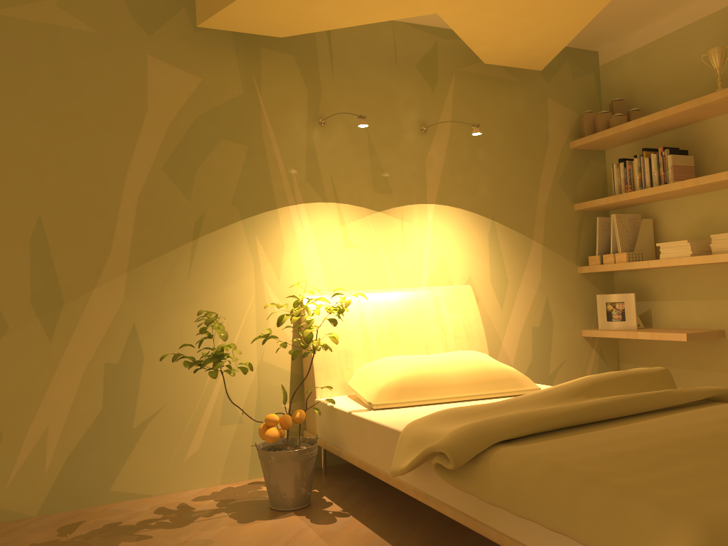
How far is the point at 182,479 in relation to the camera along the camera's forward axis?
2.93 meters

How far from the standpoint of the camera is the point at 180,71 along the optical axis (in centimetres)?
304

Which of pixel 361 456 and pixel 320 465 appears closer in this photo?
pixel 361 456

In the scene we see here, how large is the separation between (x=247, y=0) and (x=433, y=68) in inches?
51.0

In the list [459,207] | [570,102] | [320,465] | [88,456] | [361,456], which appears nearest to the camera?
[361,456]

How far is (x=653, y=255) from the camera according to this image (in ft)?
12.4

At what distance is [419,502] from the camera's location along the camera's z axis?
2.60 meters

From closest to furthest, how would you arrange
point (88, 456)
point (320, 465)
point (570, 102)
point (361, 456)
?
point (361, 456)
point (88, 456)
point (320, 465)
point (570, 102)

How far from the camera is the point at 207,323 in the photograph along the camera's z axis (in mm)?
2381

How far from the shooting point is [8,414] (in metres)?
2.66

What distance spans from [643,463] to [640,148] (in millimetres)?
2887

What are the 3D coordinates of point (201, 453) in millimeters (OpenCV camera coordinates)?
(-767, 854, 2977)

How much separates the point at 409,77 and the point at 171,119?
136cm

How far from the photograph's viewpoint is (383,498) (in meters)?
2.67

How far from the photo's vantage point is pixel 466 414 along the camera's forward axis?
213 centimetres

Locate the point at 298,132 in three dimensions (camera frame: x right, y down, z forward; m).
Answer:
(-0.34, -0.73, 3.27)

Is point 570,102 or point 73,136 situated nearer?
point 73,136

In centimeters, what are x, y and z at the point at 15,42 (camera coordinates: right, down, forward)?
(-152, -101, 275)

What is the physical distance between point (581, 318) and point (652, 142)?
1.16 metres

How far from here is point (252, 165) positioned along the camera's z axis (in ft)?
10.4

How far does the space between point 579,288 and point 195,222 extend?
2412mm

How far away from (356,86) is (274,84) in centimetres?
47

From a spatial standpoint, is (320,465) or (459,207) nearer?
(320,465)
